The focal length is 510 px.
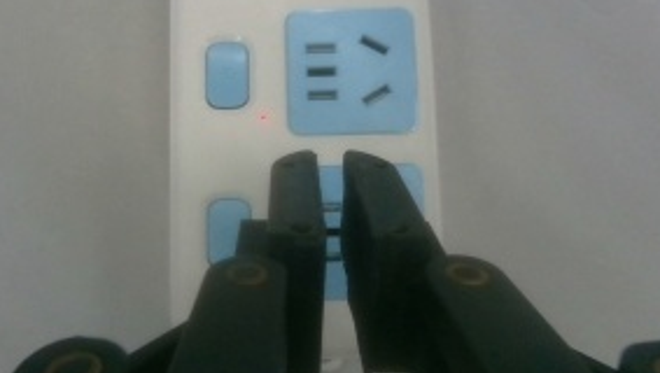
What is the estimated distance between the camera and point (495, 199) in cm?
16.6

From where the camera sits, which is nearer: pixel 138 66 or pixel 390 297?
pixel 390 297

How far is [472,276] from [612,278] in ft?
0.389

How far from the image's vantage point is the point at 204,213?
13.0 centimetres

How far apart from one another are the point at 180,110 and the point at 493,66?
10.1cm

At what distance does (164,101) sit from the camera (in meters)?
0.159

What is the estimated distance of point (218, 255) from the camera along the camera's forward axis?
12.9 centimetres

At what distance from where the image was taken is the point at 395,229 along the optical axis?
7.5 cm

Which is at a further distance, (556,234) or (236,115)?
(556,234)

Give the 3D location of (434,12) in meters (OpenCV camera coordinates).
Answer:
(0.034, -0.057, 0.167)

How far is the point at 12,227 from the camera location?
0.152 m

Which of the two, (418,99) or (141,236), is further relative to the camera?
(141,236)

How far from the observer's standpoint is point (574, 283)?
0.545ft

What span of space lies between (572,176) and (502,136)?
0.025 m

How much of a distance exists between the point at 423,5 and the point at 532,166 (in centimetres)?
6.5

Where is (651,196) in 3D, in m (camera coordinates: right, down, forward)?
(0.101, 0.003, 0.169)

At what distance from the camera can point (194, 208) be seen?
0.130 m

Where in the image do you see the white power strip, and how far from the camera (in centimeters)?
[299, 52], 13.3 centimeters
